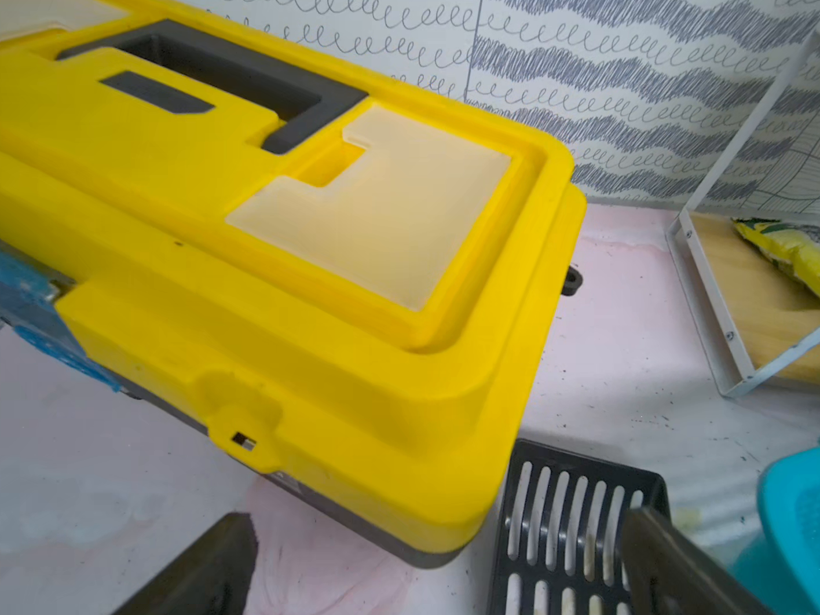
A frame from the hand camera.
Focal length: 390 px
If the end effector travels 20 cm straight along where it's pointed, does it stop short of the black slotted scoop? (Y/N) N
how far is the black slotted scoop off the gripper centerline, left or right? 8.0 cm right
